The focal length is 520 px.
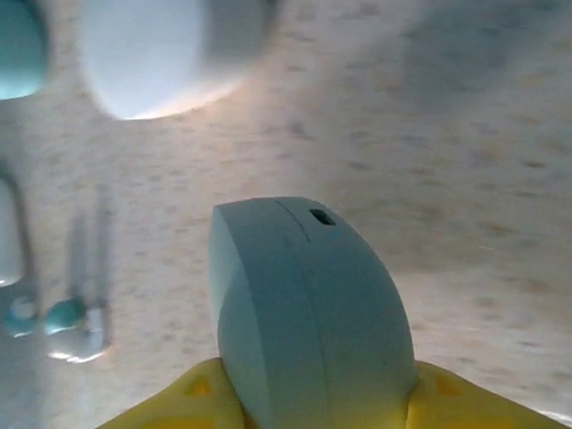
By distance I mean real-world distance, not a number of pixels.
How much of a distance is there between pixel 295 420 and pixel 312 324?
1.3 cm

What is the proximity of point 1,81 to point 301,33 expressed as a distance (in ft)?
0.466

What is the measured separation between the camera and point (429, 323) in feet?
0.388

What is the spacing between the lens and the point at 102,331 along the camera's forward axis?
0.778ft

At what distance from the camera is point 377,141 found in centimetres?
11.7

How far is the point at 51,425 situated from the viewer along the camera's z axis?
0.327m

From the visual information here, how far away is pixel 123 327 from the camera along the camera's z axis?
0.744ft

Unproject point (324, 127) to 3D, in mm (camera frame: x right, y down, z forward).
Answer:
(10, -21, 126)

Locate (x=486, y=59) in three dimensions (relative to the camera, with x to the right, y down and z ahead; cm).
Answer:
(3.8, -3.0, 9.6)

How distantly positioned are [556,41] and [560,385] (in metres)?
0.067

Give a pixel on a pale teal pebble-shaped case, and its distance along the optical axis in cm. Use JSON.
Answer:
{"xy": [312, 333], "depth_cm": 7.3}

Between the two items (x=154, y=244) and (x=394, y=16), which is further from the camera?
(x=154, y=244)

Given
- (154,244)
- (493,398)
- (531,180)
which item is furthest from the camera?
(154,244)

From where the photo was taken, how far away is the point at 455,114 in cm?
10.2

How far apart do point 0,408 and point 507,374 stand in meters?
0.410

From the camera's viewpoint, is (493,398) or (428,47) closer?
(493,398)

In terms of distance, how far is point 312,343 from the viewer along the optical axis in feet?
0.238

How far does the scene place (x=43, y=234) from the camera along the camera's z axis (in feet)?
0.868
